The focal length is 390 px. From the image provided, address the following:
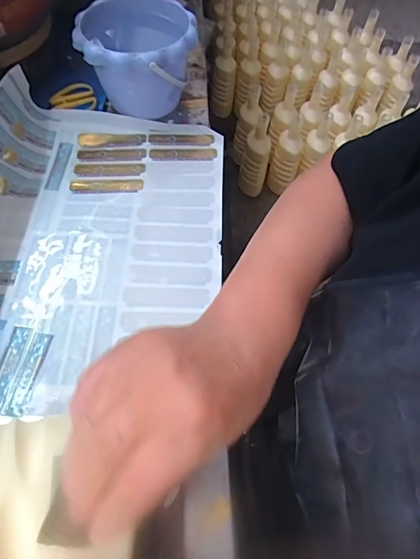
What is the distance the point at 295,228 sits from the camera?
0.32m

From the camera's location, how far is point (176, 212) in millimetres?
504

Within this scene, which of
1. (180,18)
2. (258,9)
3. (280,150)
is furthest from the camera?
(258,9)

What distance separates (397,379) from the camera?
0.22 metres

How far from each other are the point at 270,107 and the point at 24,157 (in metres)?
1.17

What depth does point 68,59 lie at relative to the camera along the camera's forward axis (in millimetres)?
640

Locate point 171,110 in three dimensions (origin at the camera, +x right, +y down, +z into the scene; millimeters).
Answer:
(-57, -250, 581)

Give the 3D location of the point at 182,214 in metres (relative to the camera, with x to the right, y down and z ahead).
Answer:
(-0.035, -0.083, 0.502)

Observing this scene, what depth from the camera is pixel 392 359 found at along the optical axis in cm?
22.2

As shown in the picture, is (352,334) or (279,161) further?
(279,161)

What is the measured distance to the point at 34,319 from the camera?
1.392ft

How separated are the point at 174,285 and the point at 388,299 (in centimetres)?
25.5

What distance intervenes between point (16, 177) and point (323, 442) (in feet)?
1.56

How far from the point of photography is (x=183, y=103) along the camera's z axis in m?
0.62

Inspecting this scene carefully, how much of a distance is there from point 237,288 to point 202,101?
0.45 m

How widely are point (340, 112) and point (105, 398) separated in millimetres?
1230

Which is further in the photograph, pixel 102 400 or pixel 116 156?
pixel 116 156

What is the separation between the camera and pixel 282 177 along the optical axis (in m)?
1.20

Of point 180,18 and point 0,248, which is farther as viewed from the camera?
point 180,18

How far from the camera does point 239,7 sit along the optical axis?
5.591ft

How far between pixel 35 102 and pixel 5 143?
0.292 ft

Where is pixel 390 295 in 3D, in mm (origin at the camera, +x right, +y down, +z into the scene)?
(112, 10, 242)

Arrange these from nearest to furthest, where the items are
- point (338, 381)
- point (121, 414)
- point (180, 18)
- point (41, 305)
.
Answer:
point (121, 414) → point (338, 381) → point (41, 305) → point (180, 18)
